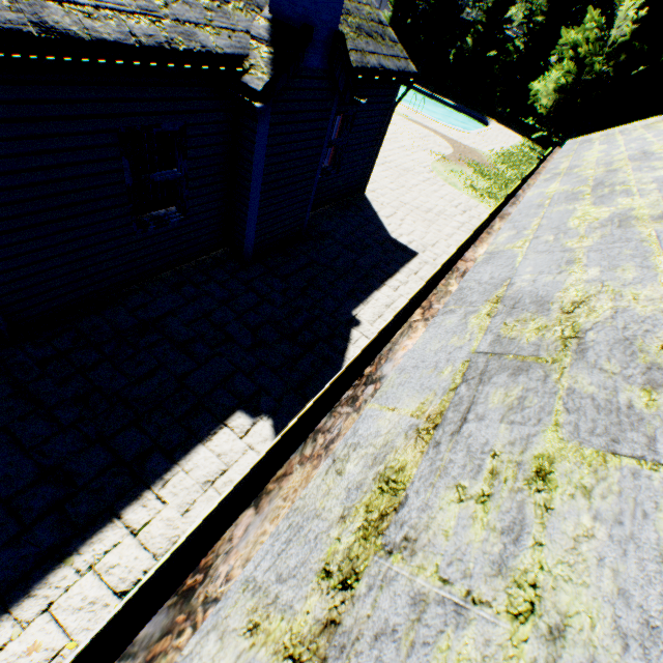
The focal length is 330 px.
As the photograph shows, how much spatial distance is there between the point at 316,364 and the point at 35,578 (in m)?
4.10

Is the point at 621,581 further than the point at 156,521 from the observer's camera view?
No

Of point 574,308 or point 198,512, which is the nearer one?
point 574,308

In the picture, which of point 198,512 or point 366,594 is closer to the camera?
point 366,594

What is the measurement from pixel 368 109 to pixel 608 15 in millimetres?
48514

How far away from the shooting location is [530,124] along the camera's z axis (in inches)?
1423

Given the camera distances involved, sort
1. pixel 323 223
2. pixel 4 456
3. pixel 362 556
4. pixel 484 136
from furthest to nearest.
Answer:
pixel 484 136 > pixel 323 223 > pixel 4 456 > pixel 362 556

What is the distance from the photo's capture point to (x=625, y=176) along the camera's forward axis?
3.40m

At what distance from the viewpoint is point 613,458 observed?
0.84 m

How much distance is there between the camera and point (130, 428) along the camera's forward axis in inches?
168

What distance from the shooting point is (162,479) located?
4.00 meters

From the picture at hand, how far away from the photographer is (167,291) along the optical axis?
599 centimetres

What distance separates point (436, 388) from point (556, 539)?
609mm

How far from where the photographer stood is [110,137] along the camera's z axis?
13.8 ft

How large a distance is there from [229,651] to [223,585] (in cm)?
31

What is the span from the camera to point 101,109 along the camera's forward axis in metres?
3.94

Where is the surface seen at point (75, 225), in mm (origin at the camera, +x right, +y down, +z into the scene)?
(-3459, -1433, 4473)

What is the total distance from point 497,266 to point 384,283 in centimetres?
592

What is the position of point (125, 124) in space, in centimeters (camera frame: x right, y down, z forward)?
(-264, -265, 425)

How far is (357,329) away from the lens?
264 inches

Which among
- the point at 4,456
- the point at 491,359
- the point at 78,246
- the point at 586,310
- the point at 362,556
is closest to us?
the point at 362,556

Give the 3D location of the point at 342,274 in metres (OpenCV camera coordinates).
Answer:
(0.26, -1.36, 7.85)

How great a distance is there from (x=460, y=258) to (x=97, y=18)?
14.4ft
